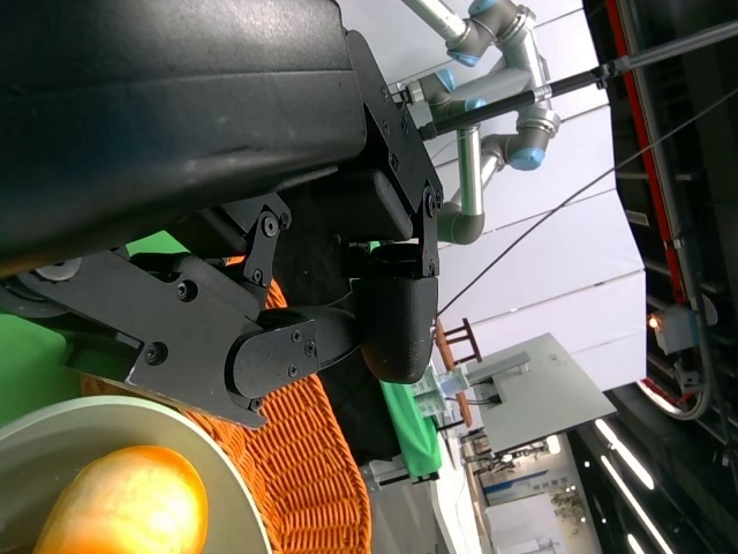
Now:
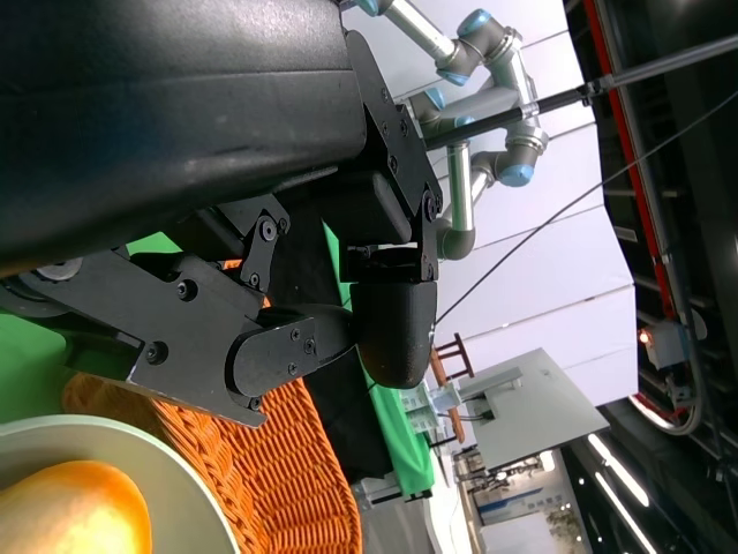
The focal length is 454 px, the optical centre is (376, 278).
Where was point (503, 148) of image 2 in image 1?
[514, 131]
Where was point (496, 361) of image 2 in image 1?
[504, 346]
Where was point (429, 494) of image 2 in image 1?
[436, 477]
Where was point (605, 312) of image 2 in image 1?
[615, 297]
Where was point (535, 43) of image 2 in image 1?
[549, 22]
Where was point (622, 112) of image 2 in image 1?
[636, 93]
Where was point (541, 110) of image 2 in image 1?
[554, 93]
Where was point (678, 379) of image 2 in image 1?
[687, 364]
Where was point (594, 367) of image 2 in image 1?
[602, 352]
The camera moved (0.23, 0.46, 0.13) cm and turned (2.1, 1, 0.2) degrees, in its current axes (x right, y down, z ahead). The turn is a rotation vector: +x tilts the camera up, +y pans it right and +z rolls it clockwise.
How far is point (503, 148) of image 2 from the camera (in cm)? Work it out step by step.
Match in image 1: (514, 131)
Lens distortion: small
With the camera's turn undone = (514, 131) rotated by (-2.1, -1, -0.2) degrees = (503, 149)
Parallax in y = 149 − 148 = 1 px, too small to triangulate
Estimated depth ≈ 179.2 cm
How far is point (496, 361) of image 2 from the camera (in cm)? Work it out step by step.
Match in image 1: (504, 346)
Lens distortion: small
With the camera's turn undone = (504, 346) rotated by (-2.1, -1, -0.2) degrees = (497, 362)
Parallax in x = 497 − 496 = 1 px, too small to triangulate
Estimated depth ≈ 220.5 cm
